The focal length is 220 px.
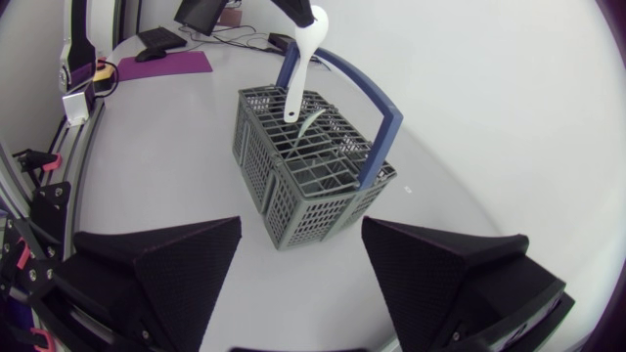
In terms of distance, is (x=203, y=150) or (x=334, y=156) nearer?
(x=334, y=156)

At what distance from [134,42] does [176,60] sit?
44.7cm

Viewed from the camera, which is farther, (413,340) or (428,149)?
(428,149)

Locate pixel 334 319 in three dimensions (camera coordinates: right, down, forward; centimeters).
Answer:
(3.6, 18.8, 22.2)

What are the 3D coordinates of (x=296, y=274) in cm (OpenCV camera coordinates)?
(-0.9, 13.9, 25.8)

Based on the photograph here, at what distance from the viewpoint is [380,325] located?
0.738ft

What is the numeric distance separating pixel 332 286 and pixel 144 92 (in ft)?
1.971

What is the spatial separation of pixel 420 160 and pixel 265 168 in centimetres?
50.3

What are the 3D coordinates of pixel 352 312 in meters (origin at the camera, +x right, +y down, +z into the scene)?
(0.062, 0.188, 0.234)

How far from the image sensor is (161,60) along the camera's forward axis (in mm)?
607

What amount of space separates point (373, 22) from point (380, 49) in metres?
0.130

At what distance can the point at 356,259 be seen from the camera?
0.976 ft

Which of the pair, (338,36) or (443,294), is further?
(338,36)

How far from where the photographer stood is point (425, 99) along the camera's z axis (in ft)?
2.118

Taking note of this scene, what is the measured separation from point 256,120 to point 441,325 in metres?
0.267

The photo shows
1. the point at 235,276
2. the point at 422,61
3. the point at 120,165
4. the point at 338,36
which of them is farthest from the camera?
the point at 338,36

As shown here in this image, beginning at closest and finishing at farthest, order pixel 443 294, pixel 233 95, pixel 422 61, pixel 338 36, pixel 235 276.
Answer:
pixel 443 294, pixel 235 276, pixel 233 95, pixel 422 61, pixel 338 36

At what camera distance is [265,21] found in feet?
4.769

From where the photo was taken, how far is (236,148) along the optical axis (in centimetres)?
35.7

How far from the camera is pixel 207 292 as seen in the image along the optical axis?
0.065m

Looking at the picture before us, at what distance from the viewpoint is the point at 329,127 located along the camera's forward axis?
304 millimetres

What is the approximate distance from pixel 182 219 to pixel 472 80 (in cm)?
78.0

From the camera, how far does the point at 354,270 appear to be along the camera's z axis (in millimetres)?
283
